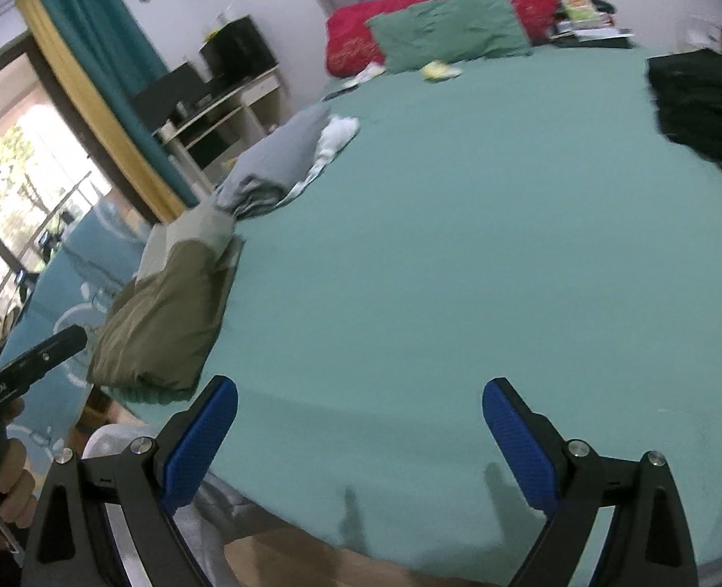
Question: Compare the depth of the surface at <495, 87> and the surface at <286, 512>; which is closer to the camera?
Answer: The surface at <286, 512>.

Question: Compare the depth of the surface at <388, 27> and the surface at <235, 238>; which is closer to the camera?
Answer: The surface at <235, 238>.

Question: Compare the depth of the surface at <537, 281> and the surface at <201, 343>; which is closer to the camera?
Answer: The surface at <537, 281>.

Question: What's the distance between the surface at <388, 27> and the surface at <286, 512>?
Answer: 55.3 inches.

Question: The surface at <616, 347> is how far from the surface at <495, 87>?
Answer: 24.2 inches.

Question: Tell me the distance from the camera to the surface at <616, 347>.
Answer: 5.8 inches.

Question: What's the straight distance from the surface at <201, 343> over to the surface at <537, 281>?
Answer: 13.5 inches.

